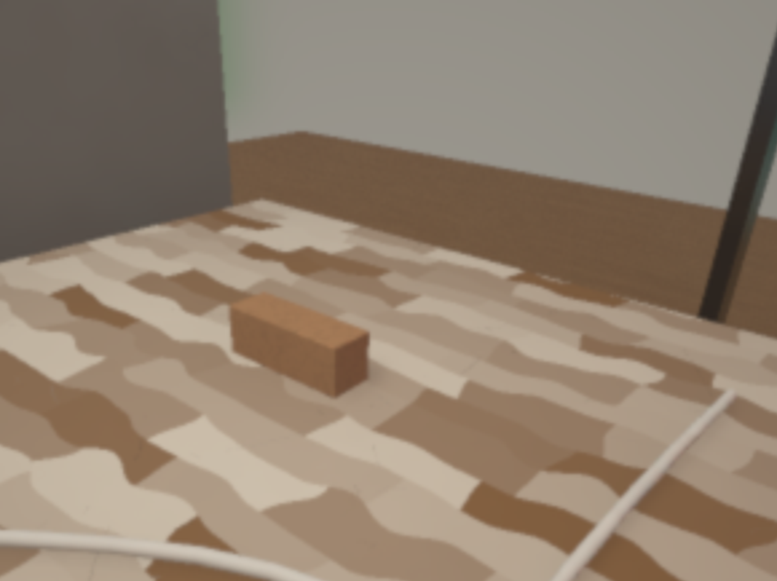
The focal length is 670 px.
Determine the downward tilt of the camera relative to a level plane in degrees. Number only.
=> 22
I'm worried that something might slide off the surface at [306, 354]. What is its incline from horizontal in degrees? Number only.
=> 89
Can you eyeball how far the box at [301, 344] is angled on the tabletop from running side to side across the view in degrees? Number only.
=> 38
